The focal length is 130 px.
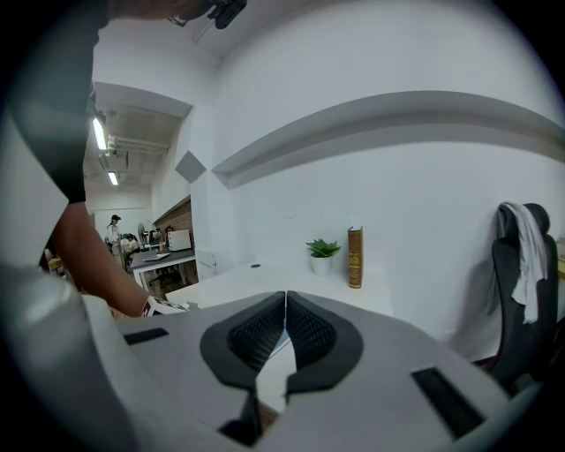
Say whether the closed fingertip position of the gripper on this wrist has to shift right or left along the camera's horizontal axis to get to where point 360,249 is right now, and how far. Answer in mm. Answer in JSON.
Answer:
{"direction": "right", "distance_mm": 274}

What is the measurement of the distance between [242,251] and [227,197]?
458mm

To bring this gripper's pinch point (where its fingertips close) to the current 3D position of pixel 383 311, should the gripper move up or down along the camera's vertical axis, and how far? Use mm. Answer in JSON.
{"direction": "down", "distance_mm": 190}

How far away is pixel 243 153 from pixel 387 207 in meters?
0.835

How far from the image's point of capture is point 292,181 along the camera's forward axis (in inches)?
28.24

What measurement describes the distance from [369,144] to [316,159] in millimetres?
263

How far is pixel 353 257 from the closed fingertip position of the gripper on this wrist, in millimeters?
429

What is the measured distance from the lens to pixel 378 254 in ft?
1.699

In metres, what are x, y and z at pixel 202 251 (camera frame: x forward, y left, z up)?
(0.989, 0.678, -0.203)

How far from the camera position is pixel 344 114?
452 mm

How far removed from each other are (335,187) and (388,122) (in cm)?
40.5

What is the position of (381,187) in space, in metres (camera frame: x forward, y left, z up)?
(0.485, -0.414, 0.167)

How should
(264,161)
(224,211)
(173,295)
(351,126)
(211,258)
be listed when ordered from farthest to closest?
(224,211) → (211,258) → (264,161) → (351,126) → (173,295)

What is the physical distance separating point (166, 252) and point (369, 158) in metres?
2.204

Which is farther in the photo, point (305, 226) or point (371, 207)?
point (305, 226)

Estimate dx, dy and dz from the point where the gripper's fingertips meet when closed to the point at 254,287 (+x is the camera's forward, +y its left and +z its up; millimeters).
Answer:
(445, 126, -216)

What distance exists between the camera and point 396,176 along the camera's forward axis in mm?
442

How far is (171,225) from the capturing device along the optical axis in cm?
227.3

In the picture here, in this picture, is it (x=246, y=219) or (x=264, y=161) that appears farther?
(x=246, y=219)

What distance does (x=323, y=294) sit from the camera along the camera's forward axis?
0.448 m

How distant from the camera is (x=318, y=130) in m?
0.582

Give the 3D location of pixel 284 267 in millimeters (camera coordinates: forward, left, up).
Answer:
(768, 1, -245)

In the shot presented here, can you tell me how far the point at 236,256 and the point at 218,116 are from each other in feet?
3.863

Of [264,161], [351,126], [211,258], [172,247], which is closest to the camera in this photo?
[351,126]

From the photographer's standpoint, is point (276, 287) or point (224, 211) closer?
point (276, 287)

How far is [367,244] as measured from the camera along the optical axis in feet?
1.777

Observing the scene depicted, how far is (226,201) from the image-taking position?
102.6cm
